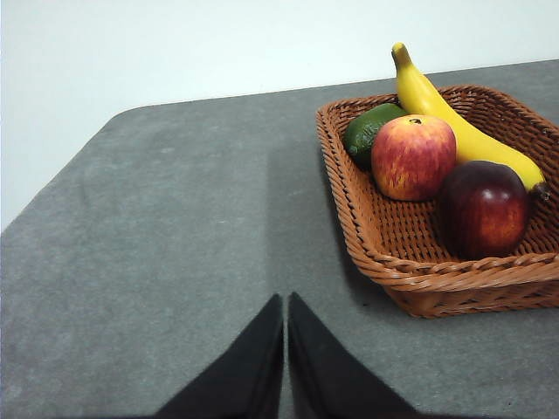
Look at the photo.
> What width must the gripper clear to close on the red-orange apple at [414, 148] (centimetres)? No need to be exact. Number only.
7
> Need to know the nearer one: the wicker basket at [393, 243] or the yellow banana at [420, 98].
wicker basket
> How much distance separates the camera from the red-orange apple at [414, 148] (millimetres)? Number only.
314
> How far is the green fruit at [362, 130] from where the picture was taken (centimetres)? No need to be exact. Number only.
38
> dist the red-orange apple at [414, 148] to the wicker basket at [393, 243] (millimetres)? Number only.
77
